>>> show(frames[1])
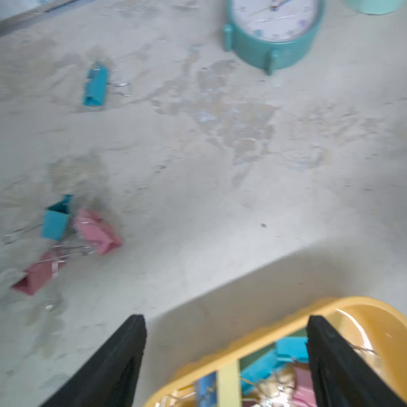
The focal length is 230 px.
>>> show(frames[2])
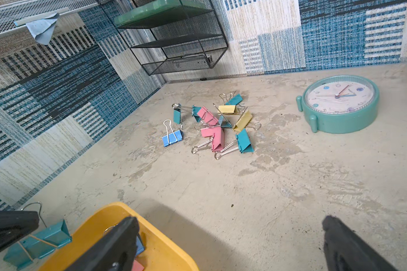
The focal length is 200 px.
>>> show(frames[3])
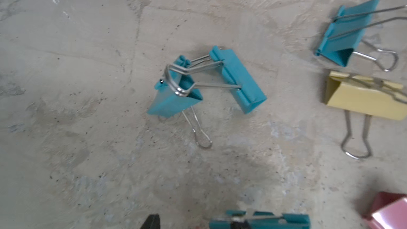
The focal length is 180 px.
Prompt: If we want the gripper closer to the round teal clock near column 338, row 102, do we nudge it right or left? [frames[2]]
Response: Right

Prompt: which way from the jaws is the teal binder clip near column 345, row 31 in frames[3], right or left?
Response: Right

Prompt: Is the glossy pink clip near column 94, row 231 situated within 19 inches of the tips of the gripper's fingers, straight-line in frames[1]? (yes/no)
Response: Yes

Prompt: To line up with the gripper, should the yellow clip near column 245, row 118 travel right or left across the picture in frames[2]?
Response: Left

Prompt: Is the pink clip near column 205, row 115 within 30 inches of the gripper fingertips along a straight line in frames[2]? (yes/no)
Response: Yes

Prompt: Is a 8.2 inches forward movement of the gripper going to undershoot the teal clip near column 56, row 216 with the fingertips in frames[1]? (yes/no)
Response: No

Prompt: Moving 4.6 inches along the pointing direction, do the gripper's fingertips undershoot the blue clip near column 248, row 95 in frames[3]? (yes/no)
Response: No

